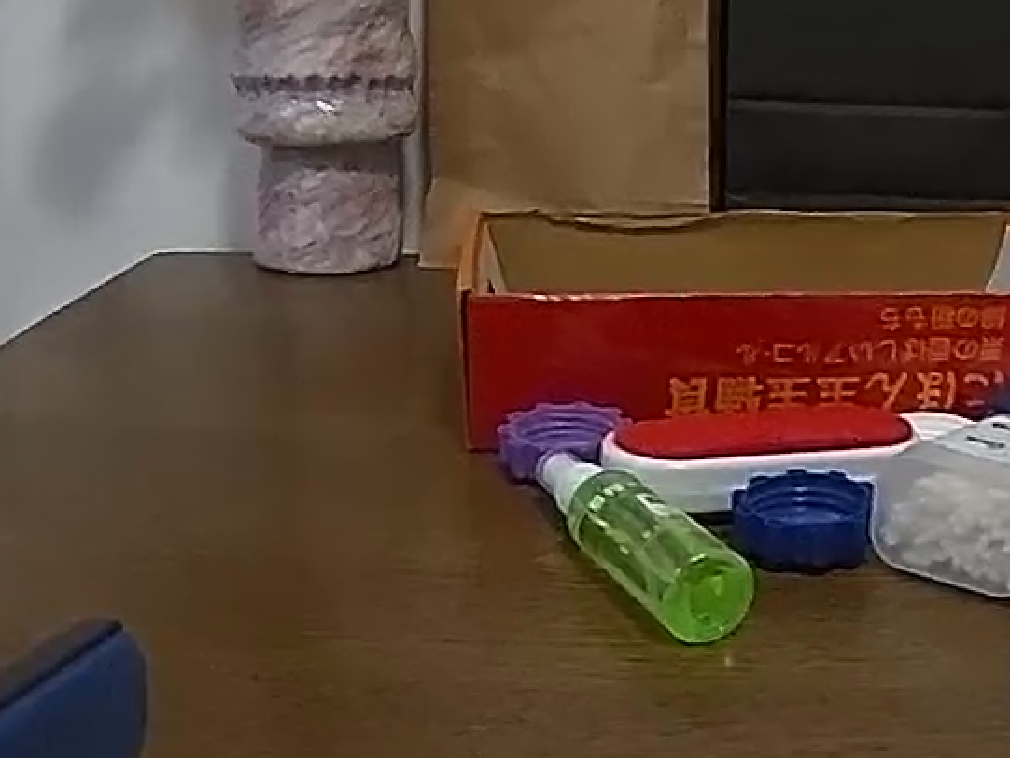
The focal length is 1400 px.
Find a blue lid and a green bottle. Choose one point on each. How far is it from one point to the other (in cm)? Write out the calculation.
Blue lid: at (792, 521), depth ≈ 48.0 cm
Green bottle: at (637, 538), depth ≈ 45.1 cm
Offset across the image ≈ 5.5 cm
Depth offset = 48.0 - 45.1 = 2.9 cm
Straight-line distance = √(offset across the image² + depth offset²) = √(5.5² + 2.9²) = 6.2 cm
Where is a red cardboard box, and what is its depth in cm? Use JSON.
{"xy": [710, 310], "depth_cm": 60.5}
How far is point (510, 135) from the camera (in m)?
0.997
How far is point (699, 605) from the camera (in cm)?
43.2
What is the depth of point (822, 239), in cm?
83.9
